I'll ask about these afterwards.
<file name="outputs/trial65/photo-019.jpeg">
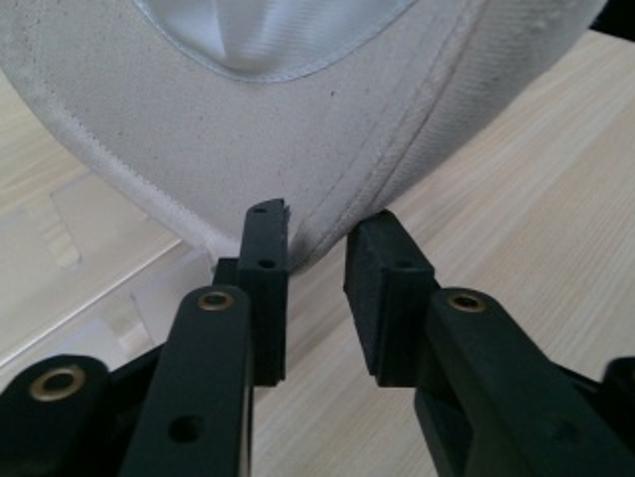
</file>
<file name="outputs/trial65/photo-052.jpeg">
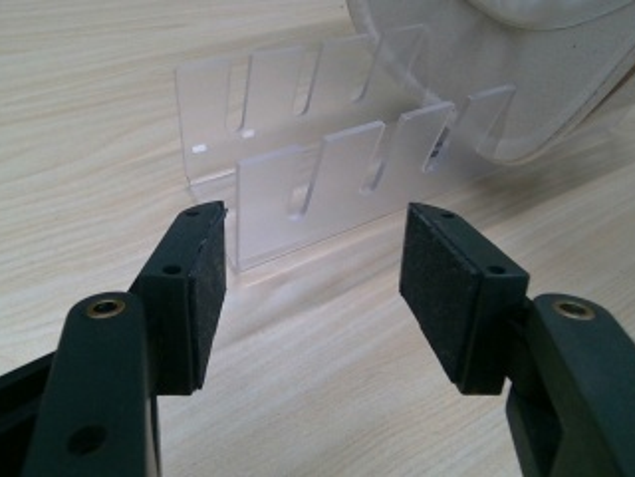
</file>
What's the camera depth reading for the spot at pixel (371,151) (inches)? around 7.2 inches
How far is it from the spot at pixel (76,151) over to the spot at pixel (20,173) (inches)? around 1.2 inches
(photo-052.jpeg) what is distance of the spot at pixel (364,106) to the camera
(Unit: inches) around 10.2 inches
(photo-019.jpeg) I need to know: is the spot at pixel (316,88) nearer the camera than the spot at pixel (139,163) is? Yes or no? yes
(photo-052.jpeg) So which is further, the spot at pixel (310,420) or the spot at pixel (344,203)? the spot at pixel (344,203)
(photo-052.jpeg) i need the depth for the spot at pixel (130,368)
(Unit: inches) around 2.3 inches
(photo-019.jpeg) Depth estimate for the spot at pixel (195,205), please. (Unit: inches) around 6.2 inches
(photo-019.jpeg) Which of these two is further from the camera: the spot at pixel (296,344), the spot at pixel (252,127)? the spot at pixel (296,344)
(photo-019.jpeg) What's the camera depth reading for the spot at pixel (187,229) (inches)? around 6.2 inches
